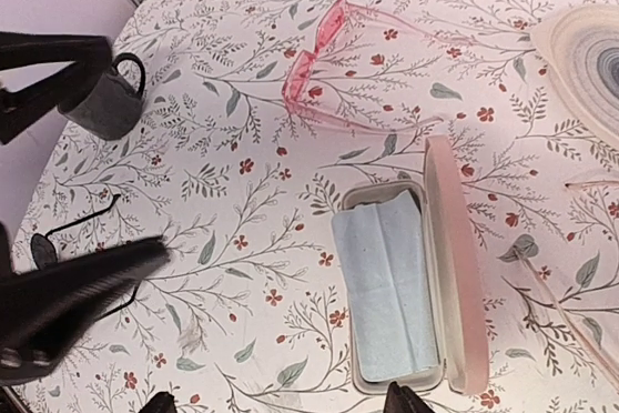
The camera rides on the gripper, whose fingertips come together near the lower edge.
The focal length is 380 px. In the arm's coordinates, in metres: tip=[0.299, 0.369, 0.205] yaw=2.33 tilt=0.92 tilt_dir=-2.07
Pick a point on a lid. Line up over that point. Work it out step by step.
Lid: pixel (454, 245)
Spot straight below the gripper: (380, 381)
Offset right in the picture ≈ 0.060 m
Offset up in the picture ≈ 0.071 m
Picture right, in the arm's axes = (cos(yaw), sin(yaw)) = (cos(2.33), sin(2.33)) = (-0.688, 0.725)
Picture up, in the arm's axes = (-sin(yaw), cos(yaw)) = (-0.725, -0.688)
Move = offset right × picture right + offset up × picture up = 0.060 × (-0.688, 0.725) + 0.071 × (-0.725, -0.688) = (-0.093, -0.005) m
Goal = tip + move = (0.299, 0.369) + (-0.093, -0.005) = (0.206, 0.364) m
Distance to move = √((-0.093)² + (-0.005)²) = 0.093 m
Lined up before moving (within 0.02 m)? 0.093 ≥ 0.02, so no
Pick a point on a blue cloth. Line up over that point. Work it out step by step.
Blue cloth: pixel (377, 237)
Spot straight below the gripper: (380, 381)
Offset right in the picture ≈ 0.009 m
Offset up in the picture ≈ 0.108 m
Picture right, in the arm's axes = (cos(yaw), sin(yaw)) = (cos(2.33), sin(2.33)) = (-0.688, 0.725)
Picture up, in the arm's axes = (-sin(yaw), cos(yaw)) = (-0.725, -0.688)
Move = offset right × picture right + offset up × picture up = 0.009 × (-0.688, 0.725) + 0.108 × (-0.725, -0.688) = (-0.084, -0.068) m
Goal = tip + move = (0.299, 0.369) + (-0.084, -0.068) = (0.215, 0.301) m
Distance to move = √((-0.084)² + (-0.068)²) = 0.108 m
Lined up before moving (within 0.02 m)? 0.108 ≥ 0.02, so no
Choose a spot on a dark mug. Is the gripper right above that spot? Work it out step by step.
Dark mug: pixel (109, 112)
Spot straight below the gripper: (380, 381)
Offset right in the picture ≈ -0.283 m
Offset up in the picture ≈ 0.308 m
Picture right, in the arm's axes = (cos(yaw), sin(yaw)) = (cos(2.33), sin(2.33)) = (-0.688, 0.725)
Picture up, in the arm's axes = (-sin(yaw), cos(yaw)) = (-0.725, -0.688)
Move = offset right × picture right + offset up × picture up = -0.283 × (-0.688, 0.725) + 0.308 × (-0.725, -0.688) = (-0.029, -0.417) m
Goal = tip + move = (0.299, 0.369) + (-0.029, -0.417) = (0.270, -0.048) m
Distance to move = √((-0.029)² + (-0.417)²) = 0.418 m
Lined up (within 0.02 m)? 0.418 ≥ 0.02, so no
